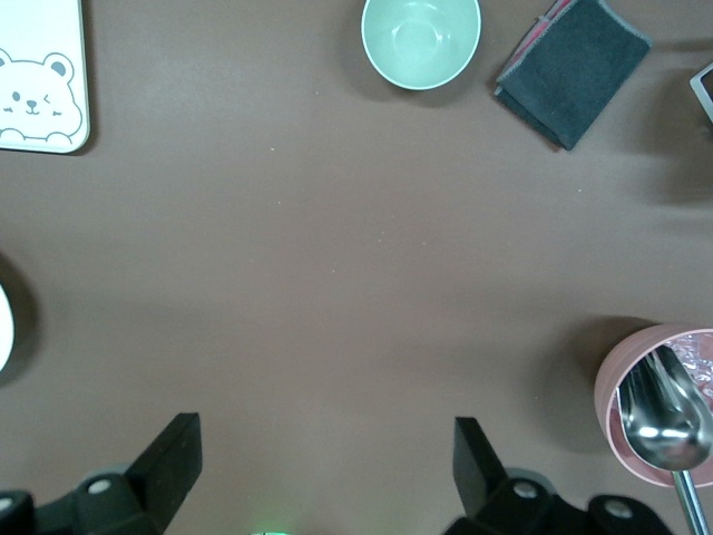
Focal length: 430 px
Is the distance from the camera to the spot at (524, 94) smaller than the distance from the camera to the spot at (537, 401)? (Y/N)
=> Y.
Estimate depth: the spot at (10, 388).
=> 58.9 cm.
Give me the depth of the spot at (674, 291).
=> 53.8 cm.
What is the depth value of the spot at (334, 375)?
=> 57.3 cm.
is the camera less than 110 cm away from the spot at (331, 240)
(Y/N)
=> Y.
